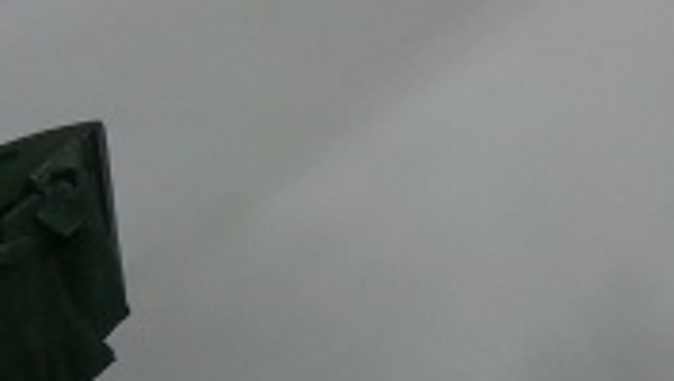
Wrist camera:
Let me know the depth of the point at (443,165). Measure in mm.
Maybe 190 mm.
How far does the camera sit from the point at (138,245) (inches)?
The depth is 6.8 in.
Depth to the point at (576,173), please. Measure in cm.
The point at (576,173) sits about 19.2 cm away.
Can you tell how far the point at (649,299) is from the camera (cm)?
17.3 cm, roughly.
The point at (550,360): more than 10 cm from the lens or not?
yes
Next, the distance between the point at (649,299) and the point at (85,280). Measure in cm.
That's roughly 12.7 cm.
